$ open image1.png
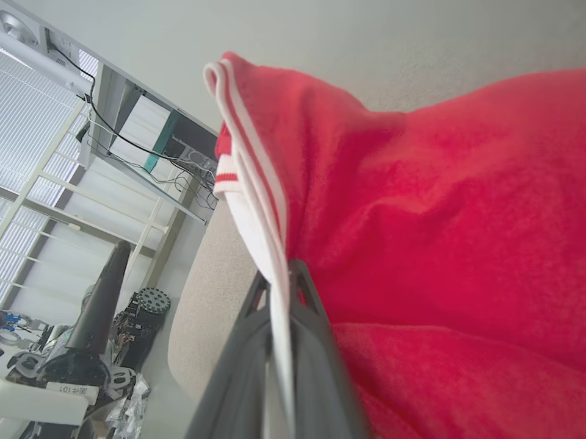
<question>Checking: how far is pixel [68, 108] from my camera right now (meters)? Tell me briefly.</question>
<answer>The range from the camera to pixel [68, 108] is 1.90 metres.</answer>
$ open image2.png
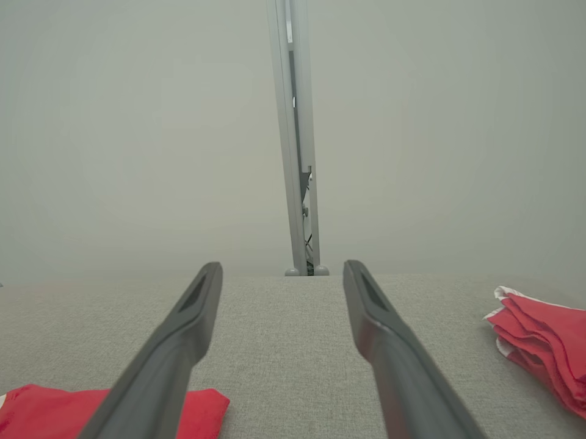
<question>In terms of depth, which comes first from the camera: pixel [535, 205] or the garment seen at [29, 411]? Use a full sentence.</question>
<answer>Of the garment seen at [29, 411] and pixel [535, 205], the one nearer the lens is the garment seen at [29, 411].</answer>
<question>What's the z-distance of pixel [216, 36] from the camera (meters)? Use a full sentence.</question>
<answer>From the viewpoint of this photo, pixel [216, 36] is 0.64 metres away.</answer>
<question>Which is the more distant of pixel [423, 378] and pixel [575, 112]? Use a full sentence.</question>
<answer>Measured from the camera, the farther of pixel [423, 378] and pixel [575, 112] is pixel [575, 112].</answer>
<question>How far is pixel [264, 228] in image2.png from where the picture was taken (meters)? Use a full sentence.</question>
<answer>The z-distance from the camera to pixel [264, 228] in image2.png is 0.75 metres.</answer>
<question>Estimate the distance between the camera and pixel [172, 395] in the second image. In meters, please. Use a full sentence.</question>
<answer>From where the picture was taken, pixel [172, 395] in the second image is about 0.07 metres away.</answer>
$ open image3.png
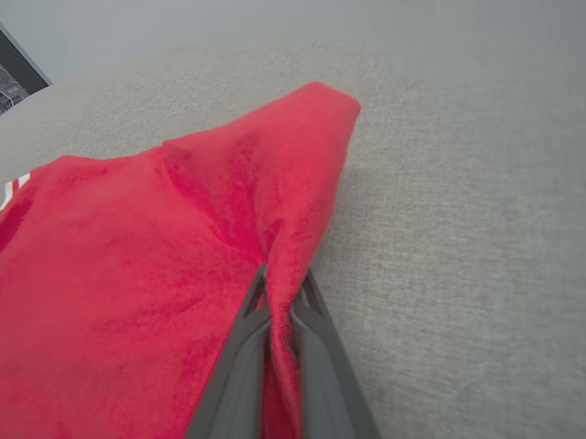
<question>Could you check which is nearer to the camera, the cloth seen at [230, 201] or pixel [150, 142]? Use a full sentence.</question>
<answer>Measured from the camera, the closer of the cloth seen at [230, 201] and pixel [150, 142] is the cloth seen at [230, 201].</answer>
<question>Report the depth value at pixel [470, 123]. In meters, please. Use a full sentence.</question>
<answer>Seen from the camera, pixel [470, 123] lies at a depth of 0.14 metres.</answer>
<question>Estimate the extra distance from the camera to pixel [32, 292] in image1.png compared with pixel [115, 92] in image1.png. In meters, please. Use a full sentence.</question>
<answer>Pixel [32, 292] in image1.png sits deeper in the scene than pixel [115, 92] in image1.png, by 0.65 metres.</answer>
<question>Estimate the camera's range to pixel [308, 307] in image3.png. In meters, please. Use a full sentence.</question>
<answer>The camera is separated from pixel [308, 307] in image3.png by 0.08 metres.</answer>
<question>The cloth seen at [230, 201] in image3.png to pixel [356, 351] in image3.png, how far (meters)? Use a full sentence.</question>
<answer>The cloth seen at [230, 201] in image3.png and pixel [356, 351] in image3.png sit about 0.07 metres from each other.</answer>
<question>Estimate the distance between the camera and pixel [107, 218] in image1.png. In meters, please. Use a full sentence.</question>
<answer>From where the picture was taken, pixel [107, 218] in image1.png is about 1.94 metres away.</answer>
